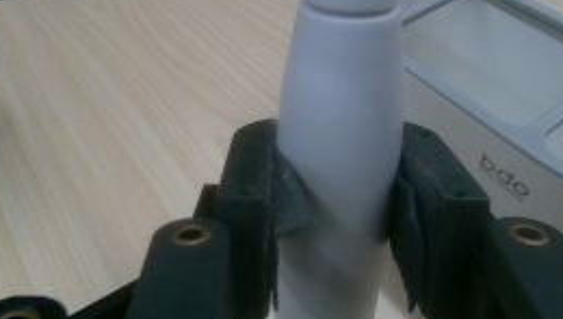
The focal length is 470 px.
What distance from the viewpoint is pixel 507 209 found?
0.574 ft

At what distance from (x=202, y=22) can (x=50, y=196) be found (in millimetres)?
188

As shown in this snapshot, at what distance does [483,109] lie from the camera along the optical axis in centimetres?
16.6

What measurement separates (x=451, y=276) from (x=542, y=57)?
178mm

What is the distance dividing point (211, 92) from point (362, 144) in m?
0.271

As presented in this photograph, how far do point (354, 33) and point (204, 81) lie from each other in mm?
285

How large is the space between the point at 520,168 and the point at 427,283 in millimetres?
99

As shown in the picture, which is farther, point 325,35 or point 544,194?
point 544,194

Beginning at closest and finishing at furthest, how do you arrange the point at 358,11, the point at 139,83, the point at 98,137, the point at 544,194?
the point at 358,11 → the point at 544,194 → the point at 98,137 → the point at 139,83

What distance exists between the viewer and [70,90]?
0.351 metres

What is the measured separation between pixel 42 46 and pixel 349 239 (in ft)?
1.243

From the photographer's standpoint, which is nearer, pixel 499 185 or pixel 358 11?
pixel 358 11

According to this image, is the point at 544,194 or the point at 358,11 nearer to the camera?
the point at 358,11

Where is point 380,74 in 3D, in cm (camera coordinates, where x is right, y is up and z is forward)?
(1.7, 1.4, 7.8)

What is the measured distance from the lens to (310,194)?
0.088 meters

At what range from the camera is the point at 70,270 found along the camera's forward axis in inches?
10.30

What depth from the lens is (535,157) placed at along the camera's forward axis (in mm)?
151

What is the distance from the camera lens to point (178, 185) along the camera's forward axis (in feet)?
0.958

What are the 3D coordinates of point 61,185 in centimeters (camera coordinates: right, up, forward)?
(-13.7, -1.6, 29.7)

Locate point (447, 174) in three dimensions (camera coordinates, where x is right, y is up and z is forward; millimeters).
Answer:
(28, -2, 80)

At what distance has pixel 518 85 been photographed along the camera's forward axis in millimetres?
232

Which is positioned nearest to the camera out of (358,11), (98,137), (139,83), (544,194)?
(358,11)

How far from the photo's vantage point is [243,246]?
2.91 inches
